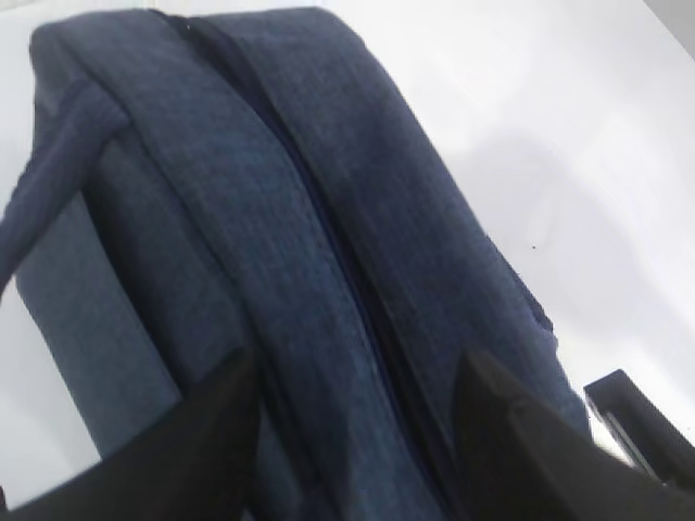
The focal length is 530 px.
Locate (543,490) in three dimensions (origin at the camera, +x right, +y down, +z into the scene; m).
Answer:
(0.026, 0.033, 0.072)

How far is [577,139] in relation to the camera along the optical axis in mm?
495

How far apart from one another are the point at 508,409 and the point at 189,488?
51 millimetres

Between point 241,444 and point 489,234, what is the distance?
1.113 ft

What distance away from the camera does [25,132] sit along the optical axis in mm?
302

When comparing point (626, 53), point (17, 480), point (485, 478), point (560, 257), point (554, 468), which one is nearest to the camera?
point (554, 468)

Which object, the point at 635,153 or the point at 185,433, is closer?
the point at 185,433

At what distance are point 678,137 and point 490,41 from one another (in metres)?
0.235

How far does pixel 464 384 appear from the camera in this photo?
0.110 m

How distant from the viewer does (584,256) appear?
17.51 inches

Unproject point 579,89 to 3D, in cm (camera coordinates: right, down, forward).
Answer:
(22.5, -14.9, 52.3)

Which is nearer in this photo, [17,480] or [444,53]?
[17,480]

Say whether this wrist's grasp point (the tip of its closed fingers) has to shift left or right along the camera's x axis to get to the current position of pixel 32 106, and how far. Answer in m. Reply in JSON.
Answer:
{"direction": "left", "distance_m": 0.183}

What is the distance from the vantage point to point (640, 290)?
45.7 cm

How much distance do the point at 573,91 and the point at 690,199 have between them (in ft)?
0.519

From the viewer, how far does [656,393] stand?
0.423 m

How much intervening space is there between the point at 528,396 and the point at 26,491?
0.251 metres

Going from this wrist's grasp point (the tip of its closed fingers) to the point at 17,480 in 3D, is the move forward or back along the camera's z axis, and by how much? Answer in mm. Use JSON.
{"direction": "forward", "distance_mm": 127}

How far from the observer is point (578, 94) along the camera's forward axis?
1.703 ft

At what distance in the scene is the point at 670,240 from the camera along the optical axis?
497mm

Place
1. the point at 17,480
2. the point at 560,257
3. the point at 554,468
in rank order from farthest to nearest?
1. the point at 560,257
2. the point at 17,480
3. the point at 554,468

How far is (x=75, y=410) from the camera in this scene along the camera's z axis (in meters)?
0.265

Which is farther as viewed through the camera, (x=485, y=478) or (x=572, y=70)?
(x=572, y=70)

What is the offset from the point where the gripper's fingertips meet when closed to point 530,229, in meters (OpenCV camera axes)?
(0.144, -0.046, 0.312)

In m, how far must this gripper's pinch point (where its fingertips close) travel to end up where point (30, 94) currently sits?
0.292

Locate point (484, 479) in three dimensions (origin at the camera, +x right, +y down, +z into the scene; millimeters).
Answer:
(25, 43, 99)

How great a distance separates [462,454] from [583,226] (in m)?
0.392
